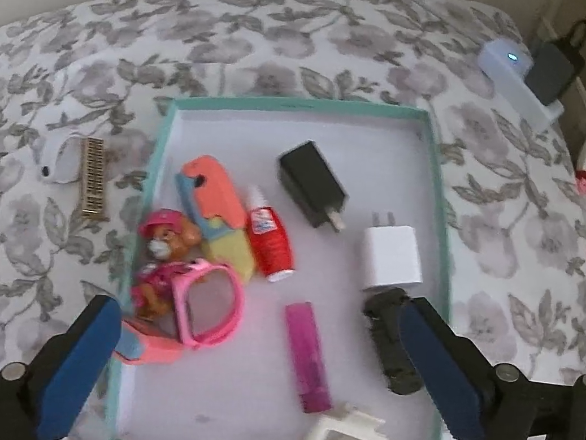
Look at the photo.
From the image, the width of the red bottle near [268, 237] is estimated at 0.03 metres.
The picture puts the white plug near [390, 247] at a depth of 0.23 metres.
